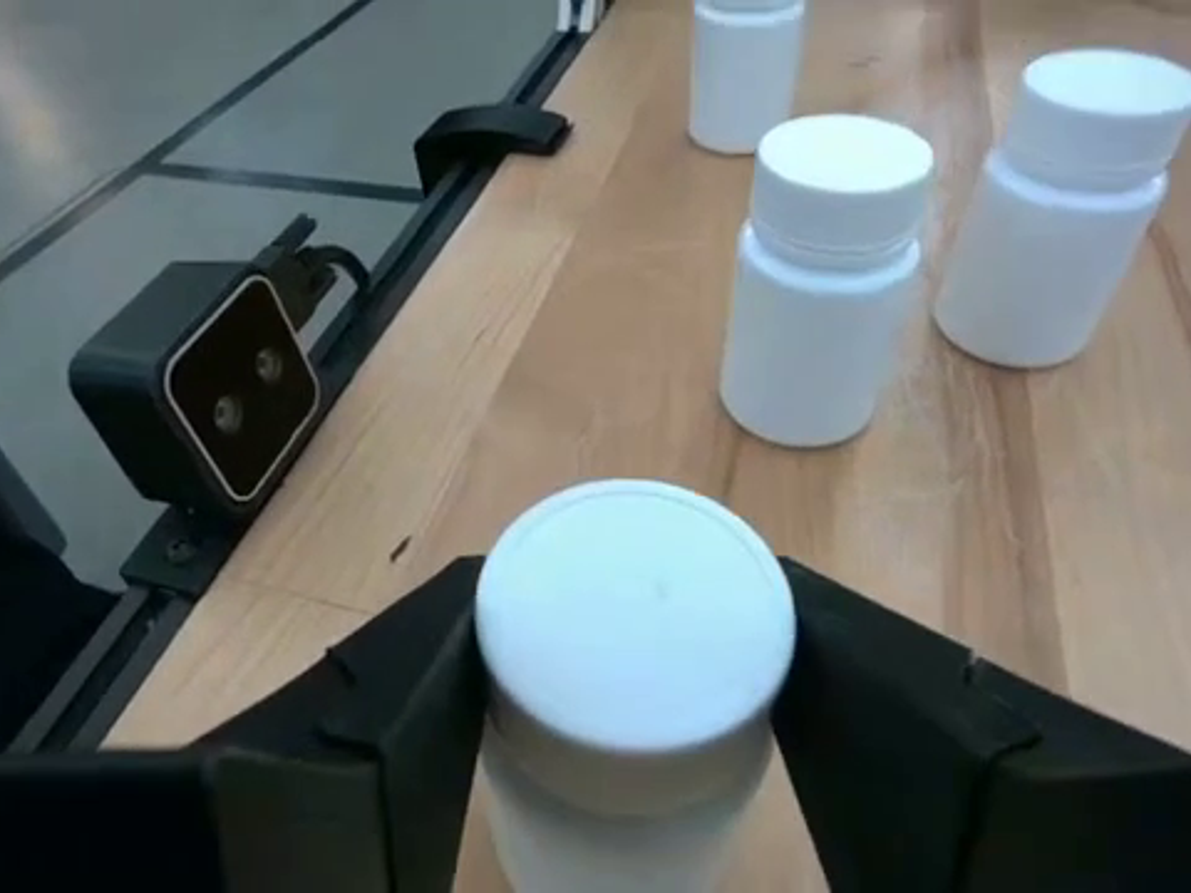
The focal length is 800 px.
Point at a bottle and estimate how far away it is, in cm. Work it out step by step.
Pixel: (1068, 197)
Opposite edges: (984, 171), (1139, 238)
Span in the image = √((1139 - 984)² + (238 - 171)²) = 169 px
Real span ≈ 3.8 cm
Distance = focal length × real span / span in the image = 800 × 3.8 / 169 = 18.0 cm
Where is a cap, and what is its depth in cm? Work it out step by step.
Pixel: (842, 162)
Opposite edges: (755, 183), (924, 183)
Span in the image = 924 - 755 = 169 px
Real span ≈ 3.2 cm
Distance = focal length × real span / span in the image = 800 × 3.2 / 169 = 15.1 cm
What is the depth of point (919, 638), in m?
0.078
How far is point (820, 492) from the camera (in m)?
0.192
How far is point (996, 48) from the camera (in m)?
0.356
